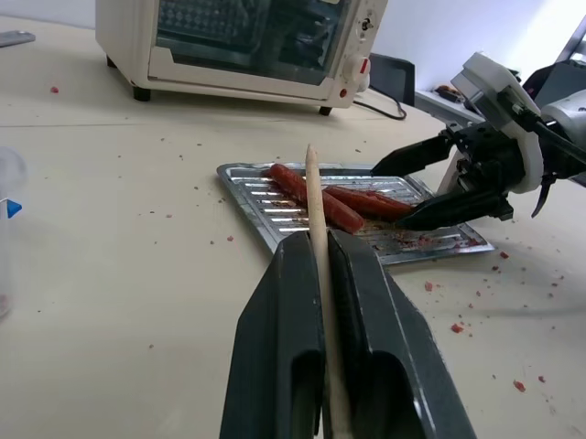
[request] Can the camera see the thin pale wooden skewer right now? Reply YES or NO.
[reply] YES
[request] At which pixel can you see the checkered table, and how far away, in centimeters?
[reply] not found
